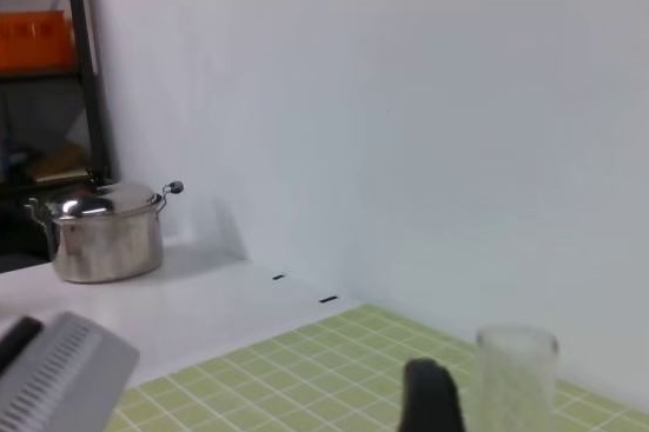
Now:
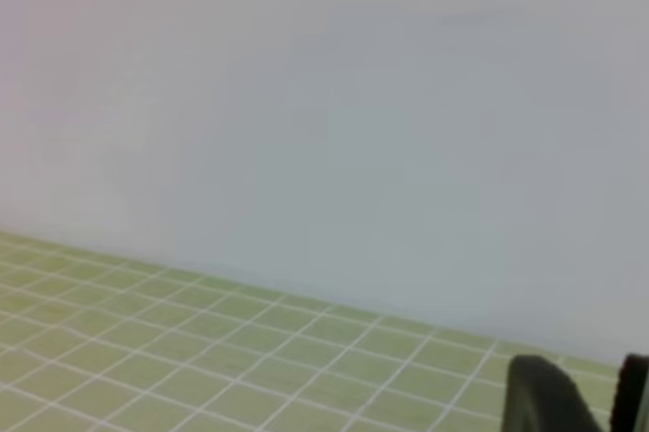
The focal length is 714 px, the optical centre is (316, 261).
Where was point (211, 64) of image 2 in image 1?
[630, 224]
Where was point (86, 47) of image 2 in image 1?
[511, 193]
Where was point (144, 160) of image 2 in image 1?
[545, 286]
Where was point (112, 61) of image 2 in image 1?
[533, 207]
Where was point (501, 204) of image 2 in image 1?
out of view
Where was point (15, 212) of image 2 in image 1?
[415, 303]
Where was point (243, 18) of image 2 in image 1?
out of view
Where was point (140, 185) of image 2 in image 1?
[537, 305]
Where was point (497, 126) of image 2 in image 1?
out of view
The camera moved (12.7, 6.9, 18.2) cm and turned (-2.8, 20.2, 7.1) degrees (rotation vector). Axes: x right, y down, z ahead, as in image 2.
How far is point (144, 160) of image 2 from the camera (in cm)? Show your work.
Match in image 1: (545, 286)
Lens distortion: small
Corrected for the turn = (545, 286) rotated by (2.8, -20.2, -7.1) degrees = (286, 239)
Parallax in x = 286 - 144 = 142 px
Pixels from centre = 286 - 316 = -30 px
Depth = (focal length * move right - pixels from centre * move ahead) / parallax = (714 * 12.7 - (-30) * 18.2) / 142 = (9067.8 - (-546)) / 142 = 9613.8 / 142 = 67.7 cm
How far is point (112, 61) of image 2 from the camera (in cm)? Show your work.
Match in image 1: (533, 207)
Lens distortion: small
Corrected for the turn = (533, 207) rotated by (2.8, -20.2, -7.1) degrees = (266, 164)
Parallax in x = 266 - 112 = 154 px
Pixels from centre = 266 - 316 = -50 px
Depth = (focal length * move right - pixels from centre * move ahead) / parallax = (714 * 12.7 - (-50) * 18.2) / 154 = (9067.8 - (-910)) / 154 = 9977.8 / 154 = 64.8 cm
